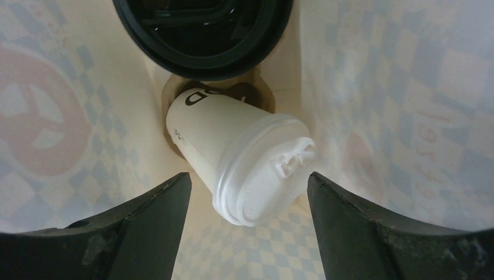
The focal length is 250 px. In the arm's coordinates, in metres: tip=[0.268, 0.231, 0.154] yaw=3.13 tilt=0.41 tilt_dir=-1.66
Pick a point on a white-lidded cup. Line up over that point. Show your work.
White-lidded cup: at (246, 146)
Spot straight below the gripper: (247, 156)
Error right in the image ≈ 0.000 m
Error up in the image ≈ 0.006 m
Image right, in the arm's axes = (cos(yaw), sin(yaw)) = (cos(3.13), sin(3.13)) = (-1.000, 0.012)
Image up, in the arm's axes = (-sin(yaw), cos(yaw)) = (-0.012, -1.000)
Move = error right × image right + error up × image up = 0.000 × (-1.000, 0.012) + 0.006 × (-0.012, -1.000) = (0.000, -0.006) m
New position = tip + move = (0.268, 0.231) + (0.000, -0.006) = (0.268, 0.225) m
Distance to move = √(0.000² + (-0.006)²) = 0.006 m
Lined up already (within 0.02 m)? 0.006 < 0.02, so yes
